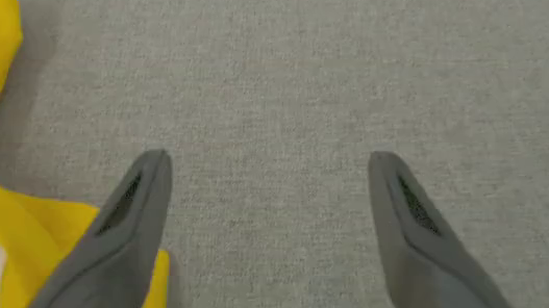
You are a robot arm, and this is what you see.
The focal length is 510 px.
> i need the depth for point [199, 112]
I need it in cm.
22.0cm.
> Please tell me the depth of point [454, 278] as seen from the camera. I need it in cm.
7.6cm.
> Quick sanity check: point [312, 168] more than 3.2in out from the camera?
Yes.
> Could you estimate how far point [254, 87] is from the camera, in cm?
22.7cm.
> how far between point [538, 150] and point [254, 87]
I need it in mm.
119mm.
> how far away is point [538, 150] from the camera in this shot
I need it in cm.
20.1cm.
